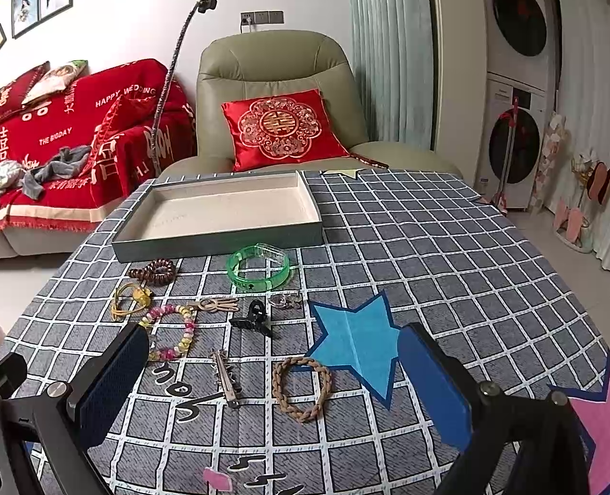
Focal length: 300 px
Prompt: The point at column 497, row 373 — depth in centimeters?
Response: Roughly 21.7 centimeters

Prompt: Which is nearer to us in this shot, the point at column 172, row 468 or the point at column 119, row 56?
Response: The point at column 172, row 468

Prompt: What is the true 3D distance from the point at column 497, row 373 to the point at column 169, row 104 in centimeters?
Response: Roughly 171.9 centimeters

